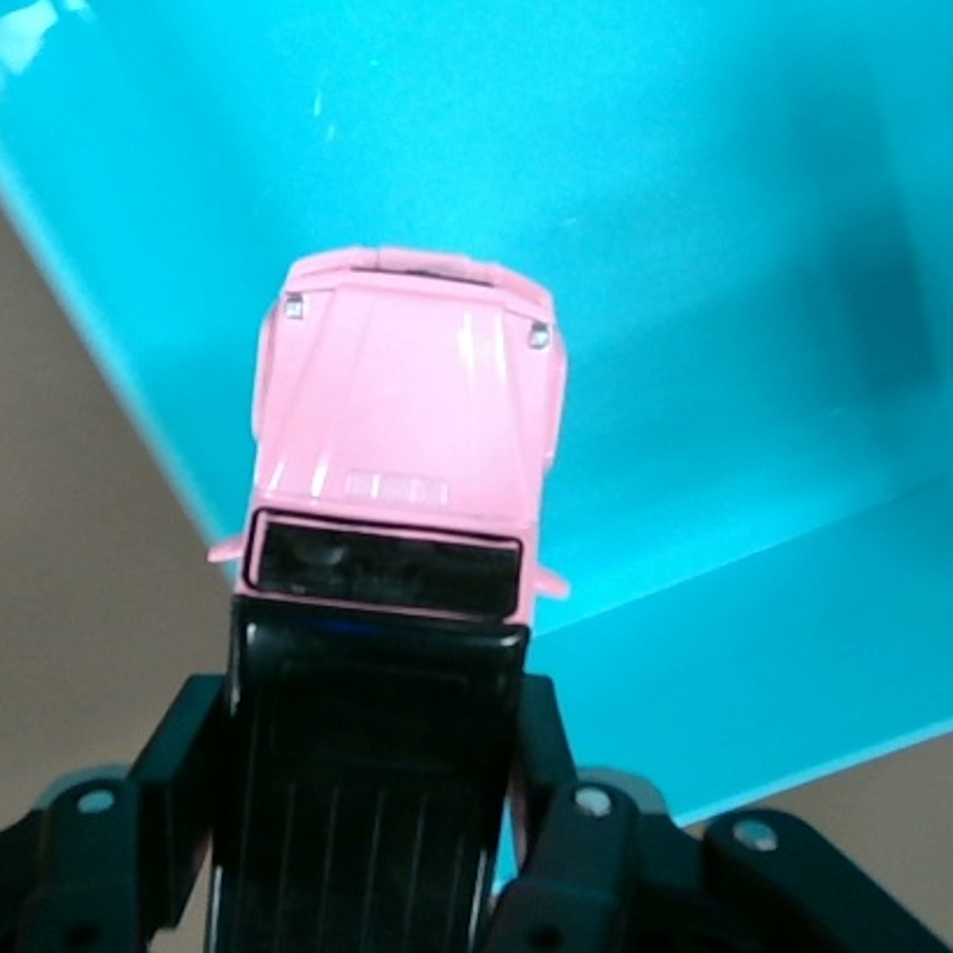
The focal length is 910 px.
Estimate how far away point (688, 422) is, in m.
0.321
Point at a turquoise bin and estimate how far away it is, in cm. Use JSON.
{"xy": [795, 103], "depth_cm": 27.9}
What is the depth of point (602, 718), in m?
0.306
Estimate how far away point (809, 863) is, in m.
0.102
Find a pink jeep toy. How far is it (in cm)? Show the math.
Pixel: (413, 369)
Opposite edges: (384, 603), (421, 253)
Apparent size = sqrt((421 - 384)^2 + (603 - 253)^2) = 352 px
Physical size: about 5.4 cm
Distance = focal length * physical size / apparent size = 910 * 5.4 / 352 = 14.0 cm
